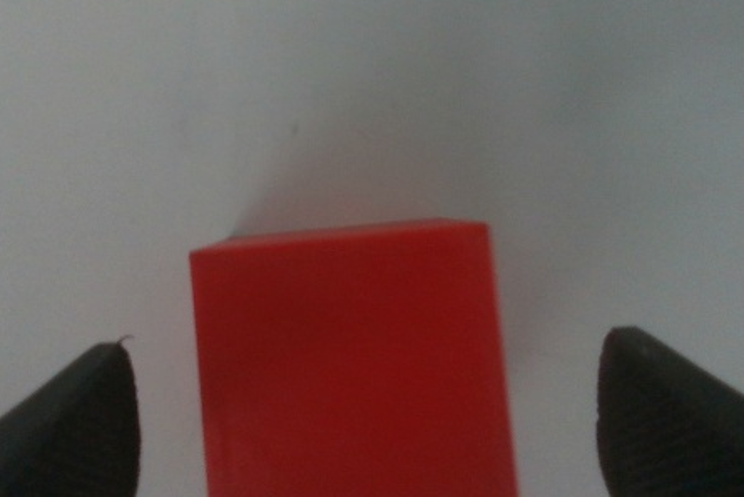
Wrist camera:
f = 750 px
Question: In the end effector's frame, what's the up/down move from the current aim to the red cube? Answer in centimeters. Return JSON. Use signs: + is up.
Answer: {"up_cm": -0.2}

Question: How much lateral travel brings the tool tip in line with the red cube? Answer in centimeters. Return JSON. Count left as positive.
Answer: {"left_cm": 0.4}

